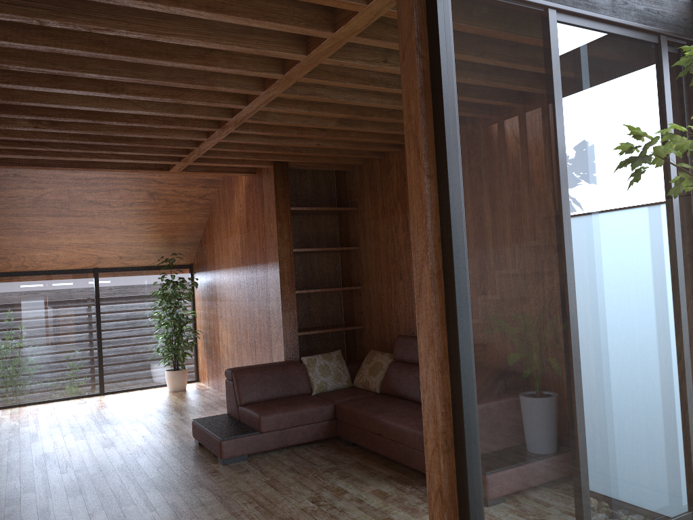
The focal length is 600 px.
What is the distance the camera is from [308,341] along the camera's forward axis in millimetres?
5904

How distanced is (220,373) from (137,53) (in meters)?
4.91

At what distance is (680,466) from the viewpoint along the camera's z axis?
54.3 inches

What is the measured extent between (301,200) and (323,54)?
3.20 metres

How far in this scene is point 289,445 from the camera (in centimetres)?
441

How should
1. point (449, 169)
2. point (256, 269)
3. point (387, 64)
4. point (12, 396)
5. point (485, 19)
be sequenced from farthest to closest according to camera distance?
1. point (12, 396)
2. point (256, 269)
3. point (387, 64)
4. point (449, 169)
5. point (485, 19)

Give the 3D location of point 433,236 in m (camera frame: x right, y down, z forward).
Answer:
(0.26, -0.09, 2.06)

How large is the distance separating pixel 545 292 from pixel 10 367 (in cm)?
696

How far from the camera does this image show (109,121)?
3.68 m

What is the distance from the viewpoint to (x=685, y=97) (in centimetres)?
133

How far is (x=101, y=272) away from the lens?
7400mm

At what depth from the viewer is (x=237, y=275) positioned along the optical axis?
6349 millimetres

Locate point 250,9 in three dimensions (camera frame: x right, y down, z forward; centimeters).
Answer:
(-42, -100, 238)

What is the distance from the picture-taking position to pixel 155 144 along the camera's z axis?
14.3 feet

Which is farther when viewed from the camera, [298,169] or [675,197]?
[298,169]

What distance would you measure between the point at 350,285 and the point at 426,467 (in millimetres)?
3899

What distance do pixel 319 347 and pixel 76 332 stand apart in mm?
3280

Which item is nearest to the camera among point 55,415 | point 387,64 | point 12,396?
point 387,64

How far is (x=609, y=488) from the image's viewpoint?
1.55 metres

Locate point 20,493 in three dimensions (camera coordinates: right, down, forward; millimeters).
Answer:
(-2152, 1473, 3847)

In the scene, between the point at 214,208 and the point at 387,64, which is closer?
the point at 387,64

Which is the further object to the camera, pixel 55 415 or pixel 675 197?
pixel 55 415

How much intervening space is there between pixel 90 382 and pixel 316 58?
5.91m
